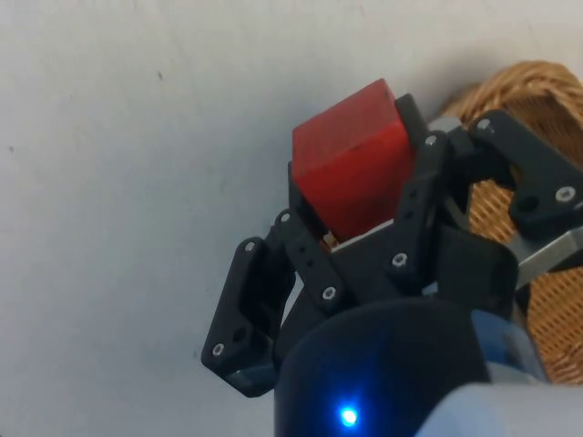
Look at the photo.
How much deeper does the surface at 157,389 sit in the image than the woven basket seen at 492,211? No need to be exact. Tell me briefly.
12 cm behind.
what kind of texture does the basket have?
woven wicker
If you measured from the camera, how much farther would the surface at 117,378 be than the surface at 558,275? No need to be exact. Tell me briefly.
Close to 7 cm.
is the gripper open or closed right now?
closed around a red block
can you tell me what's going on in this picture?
a black robot gripper is holding a red block above a pale surface, with a wicker basket off to the right.
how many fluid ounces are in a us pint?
16 fluid ounces
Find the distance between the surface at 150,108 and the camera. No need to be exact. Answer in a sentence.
I'd estimate 35 cm.
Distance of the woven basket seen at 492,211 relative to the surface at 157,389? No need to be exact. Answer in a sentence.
It comes to 33 cm.
